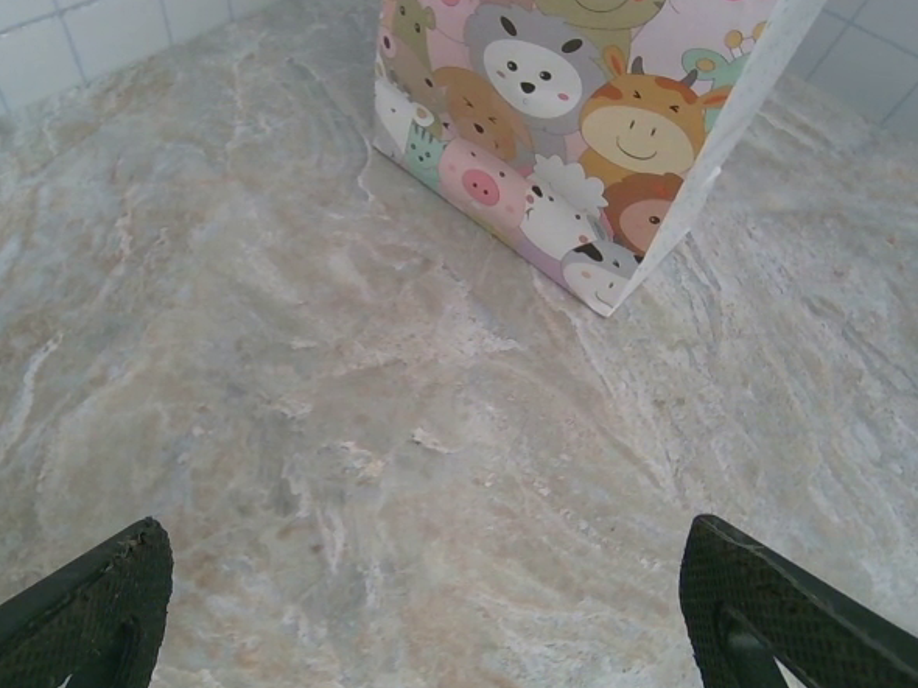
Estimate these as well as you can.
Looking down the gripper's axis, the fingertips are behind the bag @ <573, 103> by 237 millimetres.
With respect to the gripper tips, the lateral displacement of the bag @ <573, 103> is 71 millimetres right.
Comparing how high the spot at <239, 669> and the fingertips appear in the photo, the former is lower.
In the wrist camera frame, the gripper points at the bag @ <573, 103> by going up.
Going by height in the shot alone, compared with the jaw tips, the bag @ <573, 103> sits higher.
